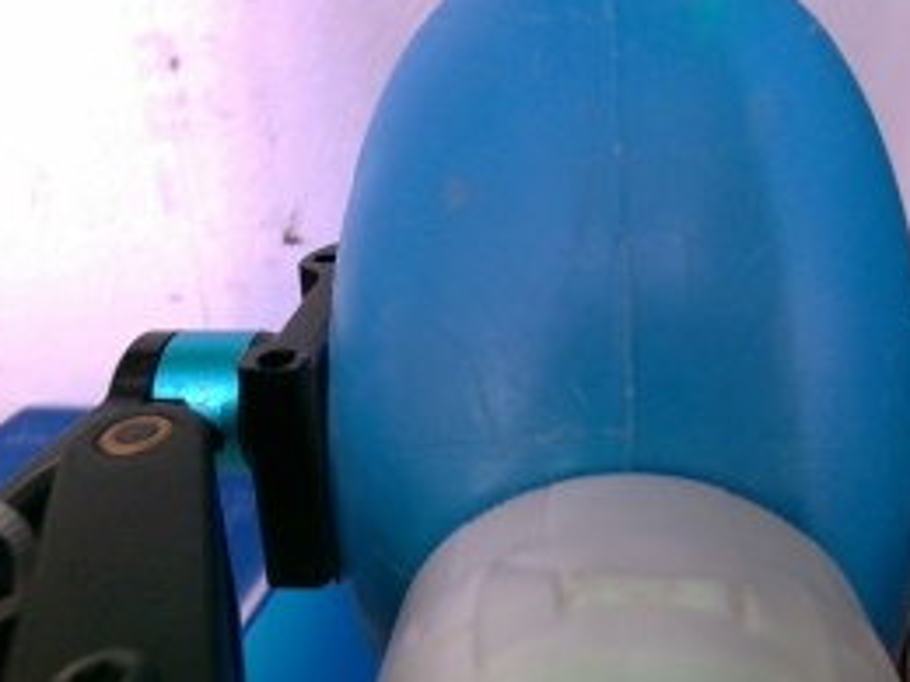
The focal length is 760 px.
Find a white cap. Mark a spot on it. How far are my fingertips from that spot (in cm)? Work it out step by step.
Where the fingertips would meet: at (586, 326), depth: about 11.4 cm
White cap: at (628, 582), depth: about 5.4 cm
Ahead = object depth - fingertip depth = 5.4 - 11.4 = -6.0 cm
Right of the fingertips: about -0.2 cm
Down from the fingertips: about 1.4 cm
Straight-line distance = sqrt(ahead^2 + right^2 + down^2) = sqrt((-6.0)^2 + (-0.2)^2 + 1.4^2) = 6.2 cm
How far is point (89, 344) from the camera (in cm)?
31.5
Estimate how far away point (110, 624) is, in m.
0.051
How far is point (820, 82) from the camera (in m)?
0.081
